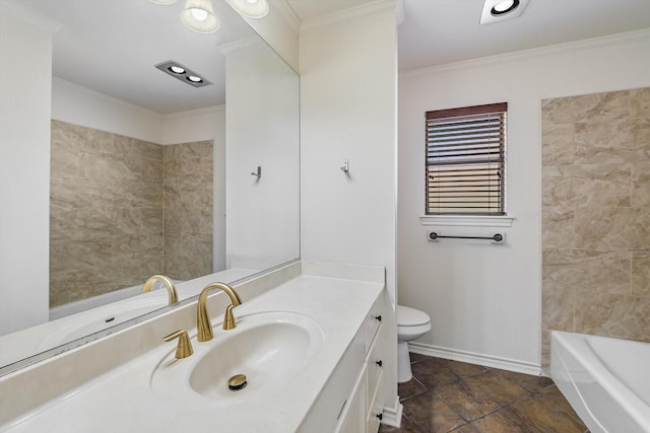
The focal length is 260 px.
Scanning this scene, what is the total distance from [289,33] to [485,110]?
157cm

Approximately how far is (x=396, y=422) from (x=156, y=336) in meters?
1.43

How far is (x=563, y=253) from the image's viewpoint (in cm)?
189

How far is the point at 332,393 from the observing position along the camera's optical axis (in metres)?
0.69

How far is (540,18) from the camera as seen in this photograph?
163cm

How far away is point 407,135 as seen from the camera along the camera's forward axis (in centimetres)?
225

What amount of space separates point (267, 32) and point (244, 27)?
0.20 m

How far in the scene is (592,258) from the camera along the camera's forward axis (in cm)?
183

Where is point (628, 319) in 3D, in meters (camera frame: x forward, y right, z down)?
(1.78, 2.07, 0.71)

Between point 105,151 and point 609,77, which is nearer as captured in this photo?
point 105,151

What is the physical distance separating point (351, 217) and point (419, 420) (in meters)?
1.26

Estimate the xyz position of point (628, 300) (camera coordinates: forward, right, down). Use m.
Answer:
(1.78, 2.07, 0.58)

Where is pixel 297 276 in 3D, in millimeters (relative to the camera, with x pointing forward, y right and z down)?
(1612, -173, 371)

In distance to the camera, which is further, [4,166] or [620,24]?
[620,24]

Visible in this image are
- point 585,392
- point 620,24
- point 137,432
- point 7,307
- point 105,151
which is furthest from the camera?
point 620,24

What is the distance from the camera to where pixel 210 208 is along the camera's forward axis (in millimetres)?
1085

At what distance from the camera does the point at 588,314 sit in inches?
72.8

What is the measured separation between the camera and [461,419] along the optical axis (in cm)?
155

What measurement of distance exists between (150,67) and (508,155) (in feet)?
7.54

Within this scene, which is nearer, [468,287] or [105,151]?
[105,151]

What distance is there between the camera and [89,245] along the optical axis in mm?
717

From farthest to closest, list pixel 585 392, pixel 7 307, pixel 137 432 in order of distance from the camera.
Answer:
1. pixel 585 392
2. pixel 7 307
3. pixel 137 432

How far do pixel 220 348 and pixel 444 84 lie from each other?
2416 mm
